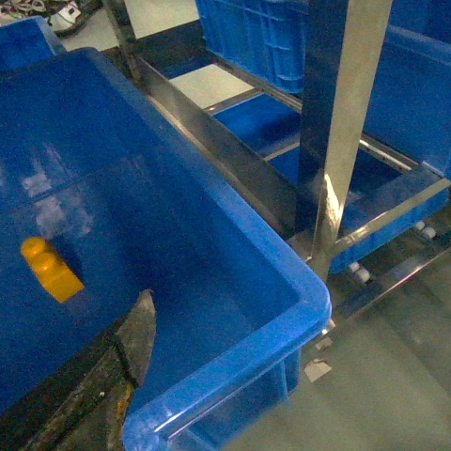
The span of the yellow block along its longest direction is 8 cm.
